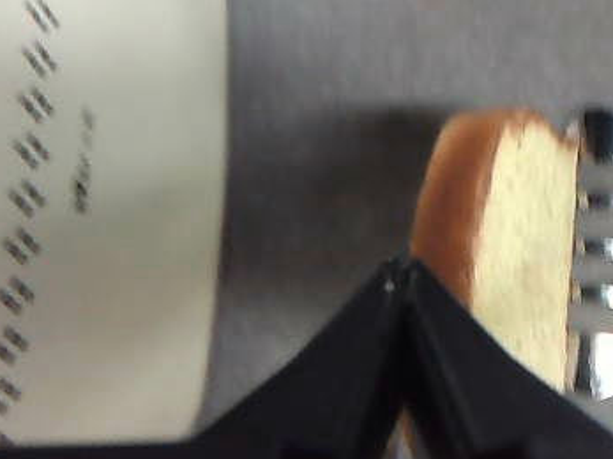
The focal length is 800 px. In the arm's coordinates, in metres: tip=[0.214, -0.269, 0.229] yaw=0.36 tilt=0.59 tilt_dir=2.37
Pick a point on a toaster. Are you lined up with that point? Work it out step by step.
Toaster: pixel (25, 39)
Where the gripper would land: (512, 292)
Error right in the picture ≈ -0.127 m
Error up in the picture ≈ 0.071 m
Picture right, in the arm's axes = (cos(yaw), sin(yaw)) = (cos(0.36), sin(0.36)) = (0.936, 0.352)
Picture up, in the arm's axes = (-sin(yaw), cos(yaw)) = (-0.352, 0.936)
Move = error right × picture right + error up × picture up = -0.127 × (0.936, 0.352) + 0.071 × (-0.352, 0.936) = (-0.144, 0.022) m
New position = tip + move = (0.214, -0.269) + (-0.144, 0.022) = (0.070, -0.247) m
Distance to move = √((-0.144)² + 0.022²) = 0.146 m
Lined up (within 0.02 m)? 0.146 ≥ 0.02, so no
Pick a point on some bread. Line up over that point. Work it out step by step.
Bread: pixel (491, 228)
Where the gripper would land: (512, 292)
Error right in the picture ≈ -0.002 m
Error up in the picture ≈ 0.017 m
Picture right, in the arm's axes = (cos(yaw), sin(yaw)) = (cos(0.36), sin(0.36)) = (0.936, 0.352)
Picture up, in the arm's axes = (-sin(yaw), cos(yaw)) = (-0.352, 0.936)
Move = error right × picture right + error up × picture up = -0.002 × (0.936, 0.352) + 0.017 × (-0.352, 0.936) = (-0.008, 0.015) m
New position = tip + move = (0.214, -0.269) + (-0.008, 0.015) = (0.206, -0.254) m
Distance to move = √((-0.008)² + 0.015²) = 0.017 m
Lined up already (within 0.02 m)? 0.017 < 0.02, so yes
